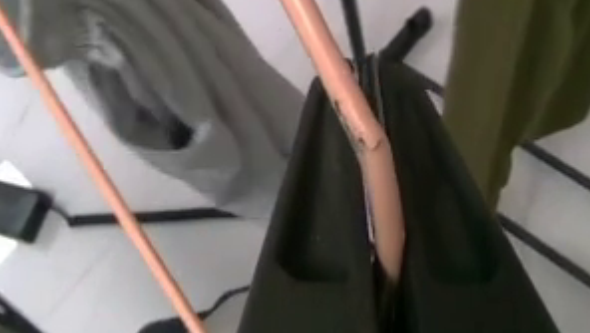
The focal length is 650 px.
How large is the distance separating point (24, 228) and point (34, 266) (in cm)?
8.3

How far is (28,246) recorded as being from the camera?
4.211 feet

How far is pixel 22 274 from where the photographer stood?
50.07 inches

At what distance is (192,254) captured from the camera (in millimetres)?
1212

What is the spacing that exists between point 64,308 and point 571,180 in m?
0.942

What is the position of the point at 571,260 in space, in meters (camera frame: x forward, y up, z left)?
(1.080, -0.154, -0.459)

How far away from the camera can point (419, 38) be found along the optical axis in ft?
4.170

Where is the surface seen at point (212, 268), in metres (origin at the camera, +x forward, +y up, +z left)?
(1.194, -0.180, 0.148)

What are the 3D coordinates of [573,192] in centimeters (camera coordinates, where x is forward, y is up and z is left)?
(111.4, -4.4, -48.1)

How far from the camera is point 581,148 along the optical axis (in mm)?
1138

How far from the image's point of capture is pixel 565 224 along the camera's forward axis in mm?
1099

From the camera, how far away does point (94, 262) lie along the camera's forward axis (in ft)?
4.084

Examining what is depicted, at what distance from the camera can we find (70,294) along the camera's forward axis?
123.2cm

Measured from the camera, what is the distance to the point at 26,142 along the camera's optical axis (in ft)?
4.500
